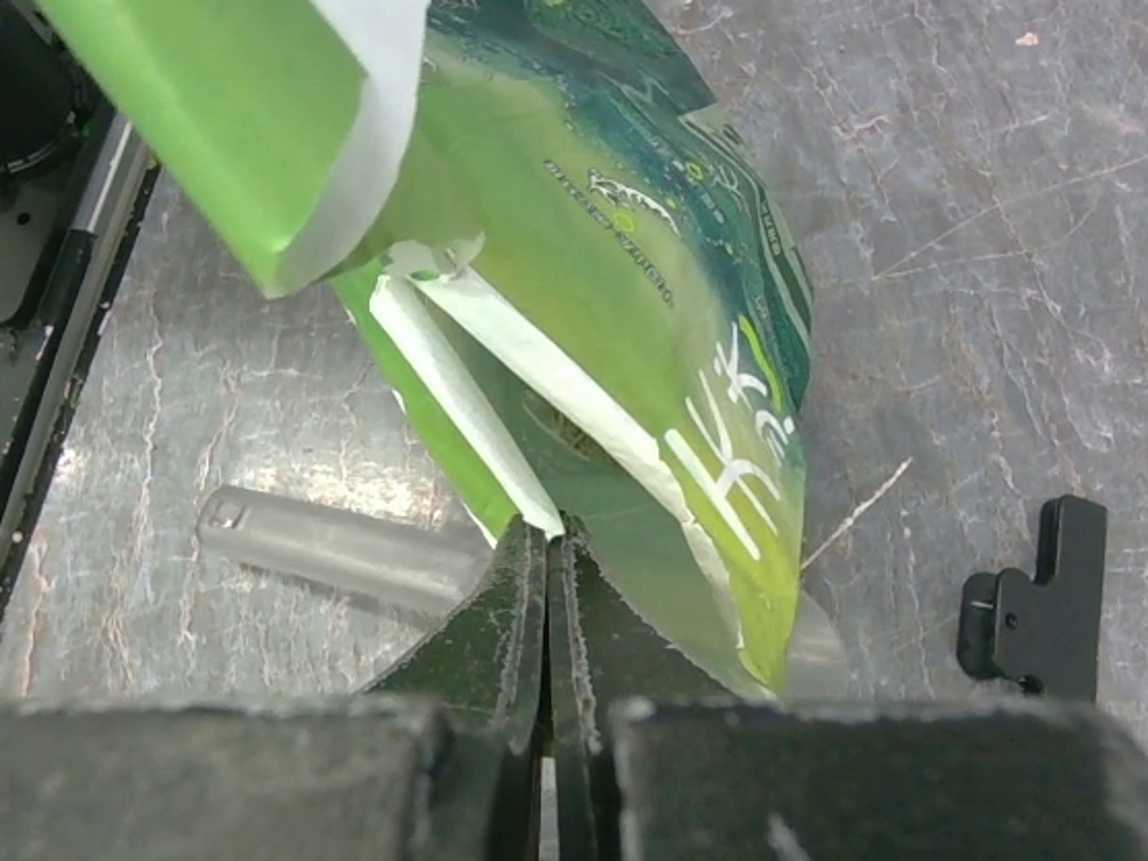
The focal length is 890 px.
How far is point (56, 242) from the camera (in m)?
0.389
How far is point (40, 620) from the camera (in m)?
0.341
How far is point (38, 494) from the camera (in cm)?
36.0
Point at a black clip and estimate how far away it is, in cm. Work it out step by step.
Location: (1029, 616)
Edge pixels: (963, 588), (1101, 600)
Size in the image = sqrt((1101 - 963)**2 + (600 - 588)**2) = 139 px
Real size ~ 4.4 cm
Distance from the camera = focal length * real size / size in the image = 890 * 4.4 / 139 = 28.2 cm
